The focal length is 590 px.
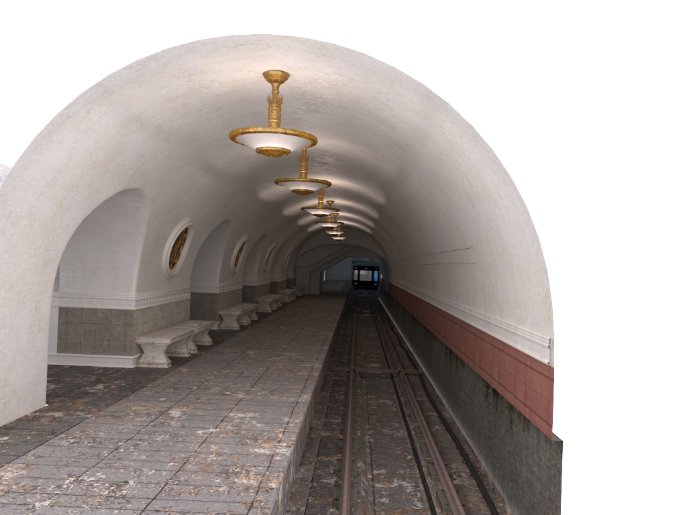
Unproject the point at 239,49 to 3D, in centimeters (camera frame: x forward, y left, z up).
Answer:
(601, 105, 210)

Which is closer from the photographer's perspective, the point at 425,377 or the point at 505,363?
the point at 505,363

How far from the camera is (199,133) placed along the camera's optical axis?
8.44m

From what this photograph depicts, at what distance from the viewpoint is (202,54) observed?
6.00 metres

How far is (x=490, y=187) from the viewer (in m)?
6.38

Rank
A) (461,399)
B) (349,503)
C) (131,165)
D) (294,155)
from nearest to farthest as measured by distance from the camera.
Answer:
(349,503)
(131,165)
(461,399)
(294,155)

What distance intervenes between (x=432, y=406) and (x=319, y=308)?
12721 mm

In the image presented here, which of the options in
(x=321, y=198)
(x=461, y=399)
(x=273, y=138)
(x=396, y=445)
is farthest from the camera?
(x=321, y=198)

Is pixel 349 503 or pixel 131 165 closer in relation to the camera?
pixel 349 503

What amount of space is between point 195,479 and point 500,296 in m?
4.33

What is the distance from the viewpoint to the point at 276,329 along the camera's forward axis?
54.0 feet

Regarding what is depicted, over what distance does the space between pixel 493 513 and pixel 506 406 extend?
133 centimetres

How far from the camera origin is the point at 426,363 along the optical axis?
53.1ft

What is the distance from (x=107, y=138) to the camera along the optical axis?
22.3ft

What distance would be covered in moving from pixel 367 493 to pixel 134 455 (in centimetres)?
345

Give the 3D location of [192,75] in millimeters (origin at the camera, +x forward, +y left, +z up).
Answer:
(6473, 1639, 1982)

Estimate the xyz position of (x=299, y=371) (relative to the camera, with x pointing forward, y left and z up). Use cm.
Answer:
(1017, 75, -196)

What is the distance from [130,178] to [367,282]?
35569 mm

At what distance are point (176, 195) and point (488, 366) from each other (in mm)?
5815

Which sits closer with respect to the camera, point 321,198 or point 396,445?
point 396,445

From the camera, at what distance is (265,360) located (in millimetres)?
11222

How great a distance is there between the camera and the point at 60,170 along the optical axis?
646 centimetres

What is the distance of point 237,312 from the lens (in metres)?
16.1
